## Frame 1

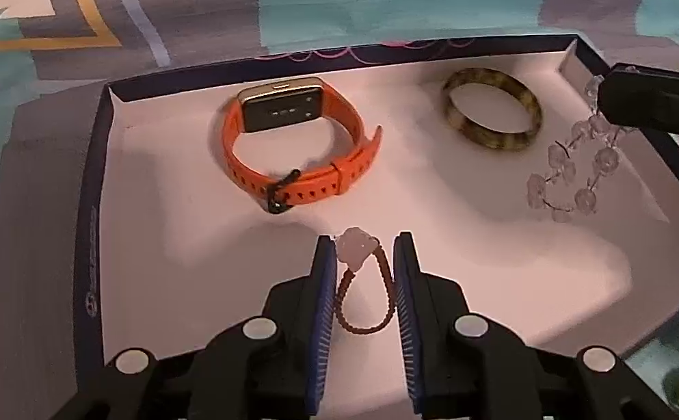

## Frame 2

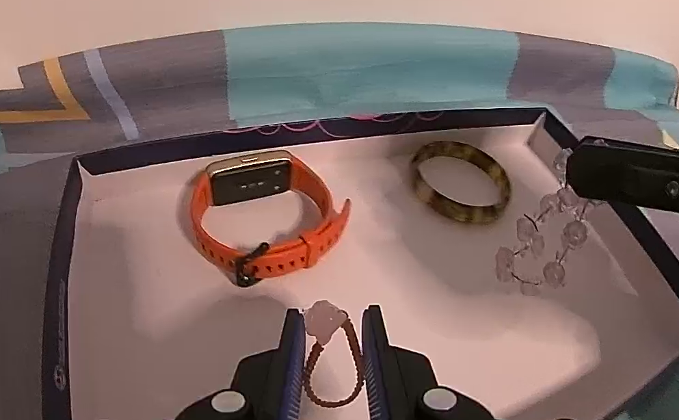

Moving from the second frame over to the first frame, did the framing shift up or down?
down
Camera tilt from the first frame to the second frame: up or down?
up
